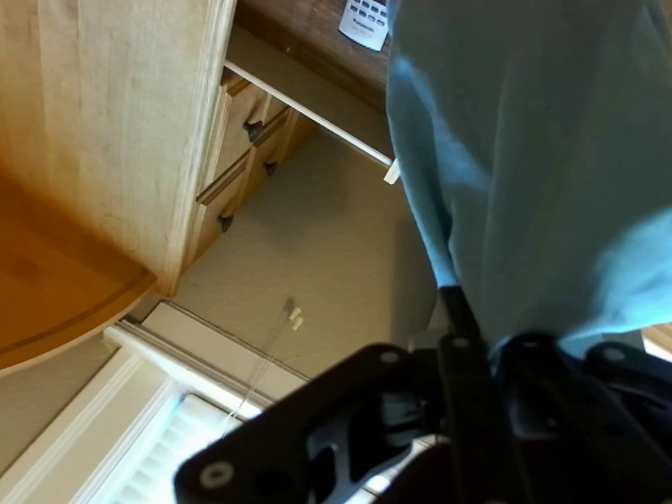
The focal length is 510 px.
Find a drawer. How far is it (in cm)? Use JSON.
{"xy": [221, 197], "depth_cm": 77.6}
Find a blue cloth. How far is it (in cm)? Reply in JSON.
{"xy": [616, 212], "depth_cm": 13.2}
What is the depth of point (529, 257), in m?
0.134
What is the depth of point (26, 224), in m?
0.738
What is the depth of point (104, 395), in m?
0.720
